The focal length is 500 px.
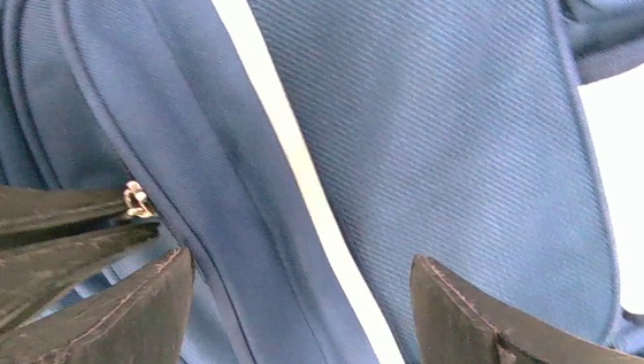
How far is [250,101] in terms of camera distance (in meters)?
0.159

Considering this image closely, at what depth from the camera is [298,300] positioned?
0.621ft

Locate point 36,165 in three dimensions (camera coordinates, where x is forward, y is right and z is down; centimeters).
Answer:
(17.5, -10.2, -0.6)

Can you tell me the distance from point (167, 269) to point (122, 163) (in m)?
0.059

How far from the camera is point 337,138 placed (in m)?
0.168

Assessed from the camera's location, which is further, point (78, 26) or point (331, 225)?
point (331, 225)

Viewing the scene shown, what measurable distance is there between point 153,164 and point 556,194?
0.143m

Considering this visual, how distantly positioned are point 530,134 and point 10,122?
182mm

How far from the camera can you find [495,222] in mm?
182

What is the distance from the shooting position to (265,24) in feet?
0.502

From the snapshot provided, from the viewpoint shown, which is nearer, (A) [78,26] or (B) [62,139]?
(A) [78,26]

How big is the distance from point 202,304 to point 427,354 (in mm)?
96

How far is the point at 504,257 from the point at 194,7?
0.139 meters

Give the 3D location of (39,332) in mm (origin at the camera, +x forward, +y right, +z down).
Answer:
(83, -49, 26)

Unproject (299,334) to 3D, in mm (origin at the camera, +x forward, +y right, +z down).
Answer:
(193, -9, 60)

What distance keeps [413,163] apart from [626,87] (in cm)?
9.0

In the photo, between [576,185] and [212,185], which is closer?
[212,185]

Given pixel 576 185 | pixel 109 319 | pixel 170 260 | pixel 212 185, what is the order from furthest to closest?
pixel 576 185 → pixel 212 185 → pixel 170 260 → pixel 109 319

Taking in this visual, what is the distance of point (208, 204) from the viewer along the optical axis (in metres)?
0.165

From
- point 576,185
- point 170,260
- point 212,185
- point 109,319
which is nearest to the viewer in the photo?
point 109,319

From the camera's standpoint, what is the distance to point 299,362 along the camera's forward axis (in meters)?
0.196

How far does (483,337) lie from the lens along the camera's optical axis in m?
0.088

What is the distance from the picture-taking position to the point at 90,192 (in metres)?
0.151
